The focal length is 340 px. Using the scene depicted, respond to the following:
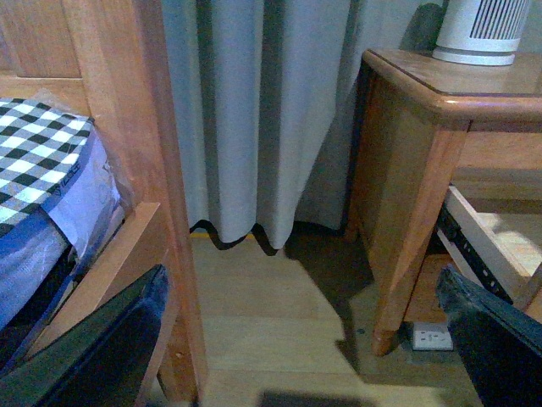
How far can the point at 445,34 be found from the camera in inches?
23.70

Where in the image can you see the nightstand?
(416, 109)

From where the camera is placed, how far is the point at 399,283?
0.54m

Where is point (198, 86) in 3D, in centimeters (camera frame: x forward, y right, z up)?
(70.6, -15.1, 25.6)

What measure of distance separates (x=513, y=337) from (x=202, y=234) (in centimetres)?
95.6

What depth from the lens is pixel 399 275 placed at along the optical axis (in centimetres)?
52.9

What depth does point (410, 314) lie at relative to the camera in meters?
0.59

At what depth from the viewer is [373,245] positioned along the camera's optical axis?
0.67 meters

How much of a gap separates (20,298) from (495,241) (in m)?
0.43

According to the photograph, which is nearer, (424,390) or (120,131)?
(120,131)

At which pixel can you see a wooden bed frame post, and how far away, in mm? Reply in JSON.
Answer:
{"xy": [127, 170], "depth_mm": 336}

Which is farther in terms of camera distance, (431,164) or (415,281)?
(415,281)

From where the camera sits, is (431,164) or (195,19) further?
(195,19)

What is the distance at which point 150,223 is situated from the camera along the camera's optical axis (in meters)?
0.33

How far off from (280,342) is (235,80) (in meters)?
0.53

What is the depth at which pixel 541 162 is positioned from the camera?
42.3cm

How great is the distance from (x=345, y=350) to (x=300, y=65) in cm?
56.8

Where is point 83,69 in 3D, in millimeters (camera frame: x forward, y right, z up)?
(285, -159, 118)

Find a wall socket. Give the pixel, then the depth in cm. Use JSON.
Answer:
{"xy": [434, 337], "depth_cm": 65.2}

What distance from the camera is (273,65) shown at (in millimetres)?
682
